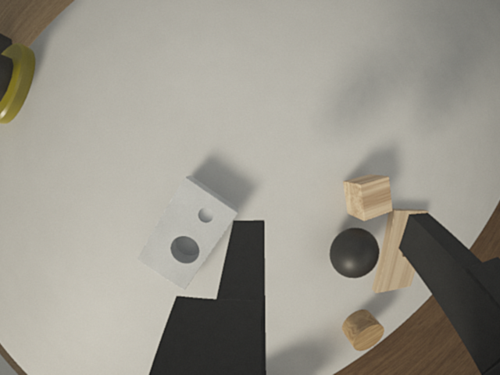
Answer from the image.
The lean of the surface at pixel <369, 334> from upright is 90°.
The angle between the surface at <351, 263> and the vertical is 54°.
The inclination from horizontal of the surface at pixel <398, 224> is 0°.
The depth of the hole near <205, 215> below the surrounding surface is 0.003m.
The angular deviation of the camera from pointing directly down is 7°.
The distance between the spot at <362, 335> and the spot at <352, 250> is 0.100m.
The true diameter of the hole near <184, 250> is 0.021m.
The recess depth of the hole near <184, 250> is 0.015m.
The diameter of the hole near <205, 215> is 0.011m.
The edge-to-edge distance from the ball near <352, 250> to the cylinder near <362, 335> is 0.061m.
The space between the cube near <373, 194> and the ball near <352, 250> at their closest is 0.008m.
